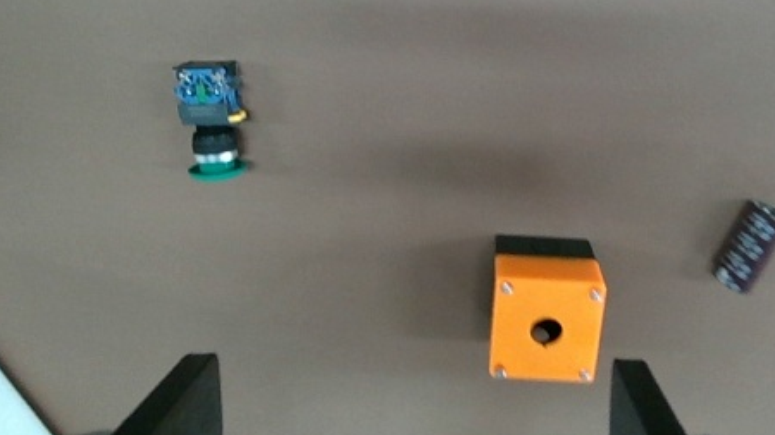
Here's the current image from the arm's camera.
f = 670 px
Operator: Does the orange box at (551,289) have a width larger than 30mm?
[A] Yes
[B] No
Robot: [A]
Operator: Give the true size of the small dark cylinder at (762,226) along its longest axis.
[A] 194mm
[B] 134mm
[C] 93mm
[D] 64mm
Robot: [D]
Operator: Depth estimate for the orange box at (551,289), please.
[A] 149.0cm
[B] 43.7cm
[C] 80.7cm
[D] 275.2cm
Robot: [B]
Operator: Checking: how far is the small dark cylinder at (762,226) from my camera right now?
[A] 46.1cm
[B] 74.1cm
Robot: [A]
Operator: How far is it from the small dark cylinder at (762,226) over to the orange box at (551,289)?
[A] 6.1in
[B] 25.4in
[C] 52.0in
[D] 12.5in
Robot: [A]
